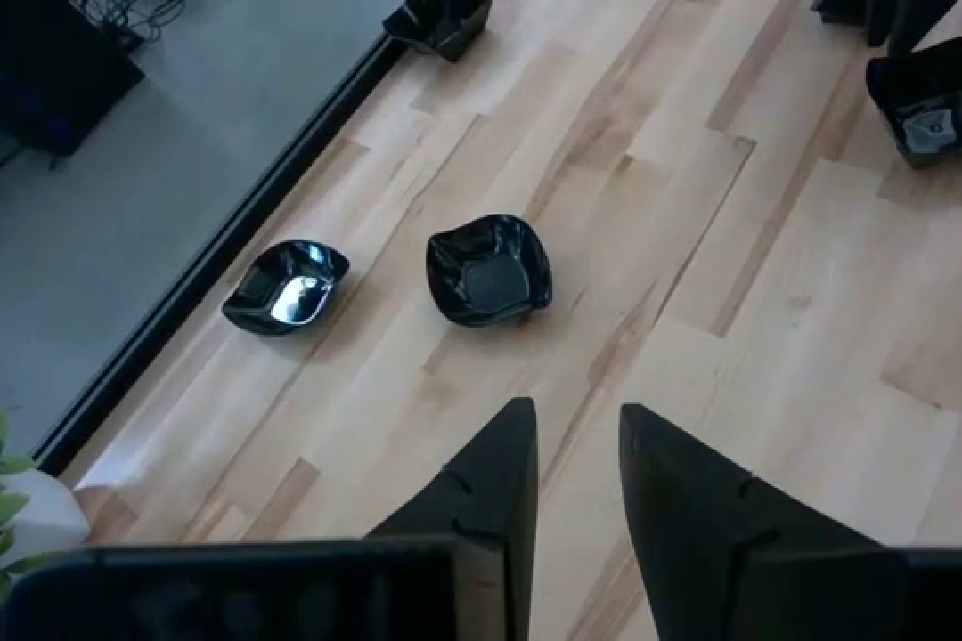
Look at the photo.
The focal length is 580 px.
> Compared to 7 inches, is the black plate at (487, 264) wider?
no
